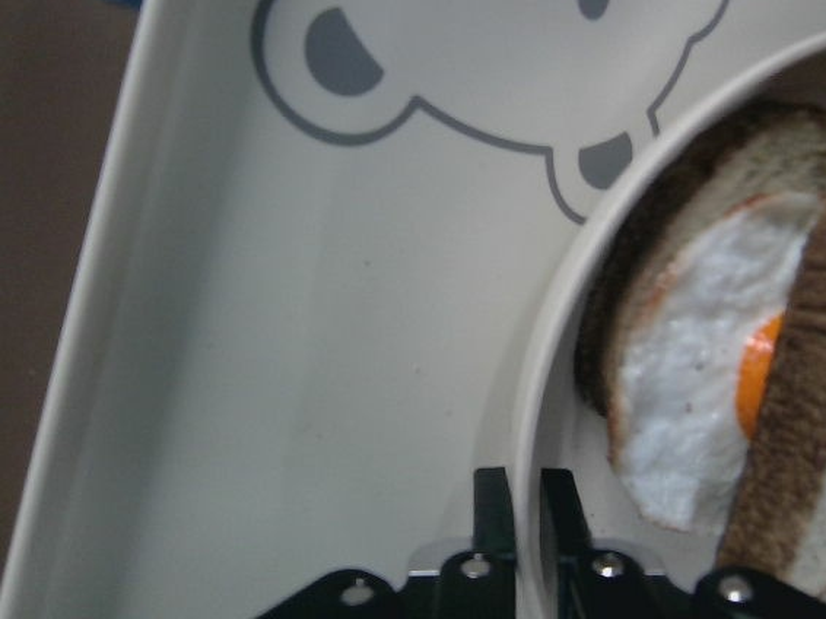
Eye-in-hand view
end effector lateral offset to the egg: Right: 1.6 in
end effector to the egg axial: 0.3 in
